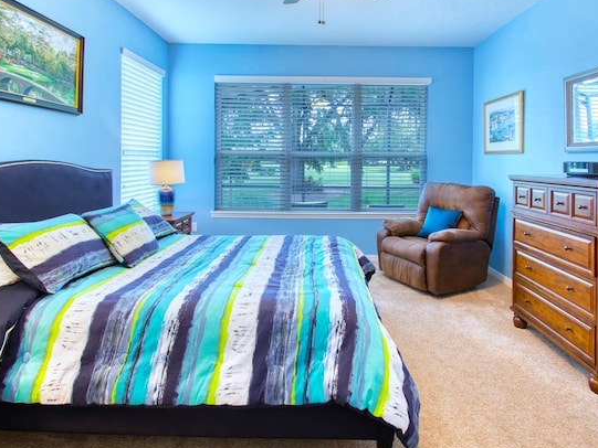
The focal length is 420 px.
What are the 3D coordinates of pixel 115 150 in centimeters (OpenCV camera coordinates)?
(-163, -66, 382)

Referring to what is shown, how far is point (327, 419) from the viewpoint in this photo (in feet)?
5.50

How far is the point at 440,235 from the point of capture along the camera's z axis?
386cm

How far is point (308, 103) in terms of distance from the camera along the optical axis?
504 centimetres

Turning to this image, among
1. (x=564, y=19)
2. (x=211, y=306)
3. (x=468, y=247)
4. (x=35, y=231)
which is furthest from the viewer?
(x=468, y=247)

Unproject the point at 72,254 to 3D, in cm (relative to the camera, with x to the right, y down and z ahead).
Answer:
(-112, 15, 214)

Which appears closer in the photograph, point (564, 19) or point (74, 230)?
point (74, 230)

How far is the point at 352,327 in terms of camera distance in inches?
65.3

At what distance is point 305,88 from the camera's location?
5017 mm

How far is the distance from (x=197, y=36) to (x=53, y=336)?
155 inches

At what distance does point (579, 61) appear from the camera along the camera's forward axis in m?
3.07

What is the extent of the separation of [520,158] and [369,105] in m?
1.83

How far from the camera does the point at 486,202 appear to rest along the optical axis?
4.07 m

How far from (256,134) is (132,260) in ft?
9.95

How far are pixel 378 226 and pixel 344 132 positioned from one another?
48.4 inches

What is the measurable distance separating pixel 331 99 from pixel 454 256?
7.88 ft

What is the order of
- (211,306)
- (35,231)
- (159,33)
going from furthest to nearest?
(159,33) > (35,231) > (211,306)

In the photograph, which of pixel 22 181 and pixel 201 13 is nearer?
pixel 22 181

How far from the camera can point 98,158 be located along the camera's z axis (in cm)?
356

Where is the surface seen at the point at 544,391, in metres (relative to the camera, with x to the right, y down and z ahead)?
(1.35, 0.92, 2.25)

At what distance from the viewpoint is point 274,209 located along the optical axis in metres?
5.21

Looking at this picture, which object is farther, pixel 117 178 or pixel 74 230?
pixel 117 178

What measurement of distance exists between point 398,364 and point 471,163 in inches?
161
